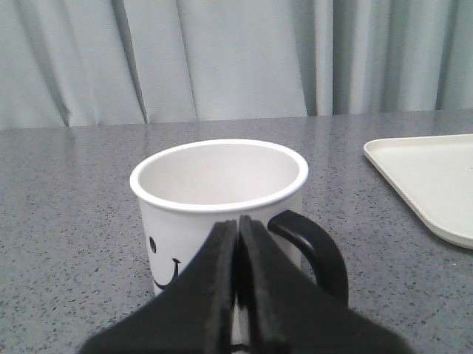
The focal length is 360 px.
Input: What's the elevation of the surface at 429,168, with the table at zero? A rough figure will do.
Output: about 0 cm
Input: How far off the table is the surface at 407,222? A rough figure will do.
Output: about 0 cm
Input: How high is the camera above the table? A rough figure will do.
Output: about 16 cm
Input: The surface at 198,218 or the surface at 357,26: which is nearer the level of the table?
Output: the surface at 198,218
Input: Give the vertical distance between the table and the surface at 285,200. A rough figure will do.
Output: about 8 cm
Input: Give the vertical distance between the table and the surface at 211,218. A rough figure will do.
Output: about 8 cm
